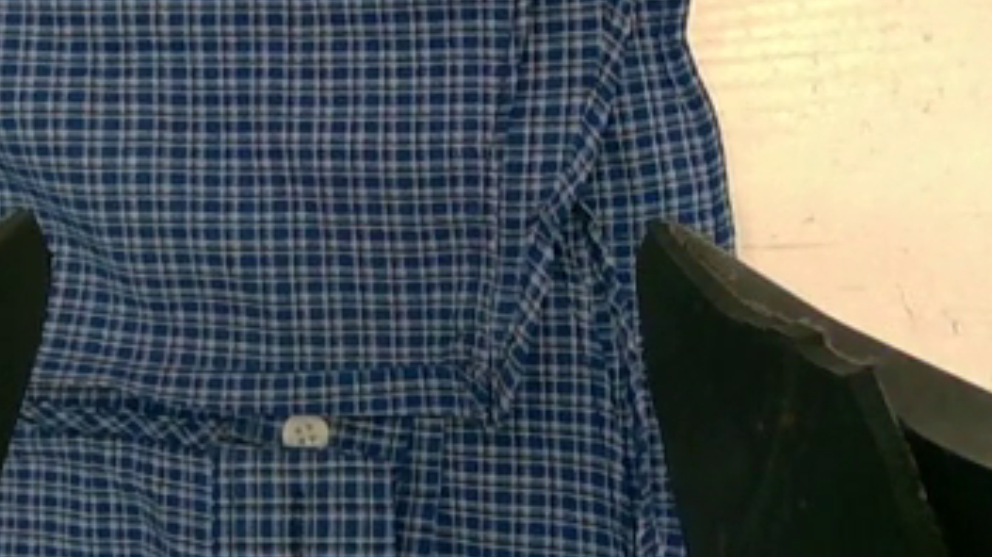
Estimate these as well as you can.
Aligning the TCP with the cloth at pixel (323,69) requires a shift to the left.
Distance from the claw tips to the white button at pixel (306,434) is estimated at 0.17 m.
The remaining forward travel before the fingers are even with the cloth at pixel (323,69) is 0.12 m.
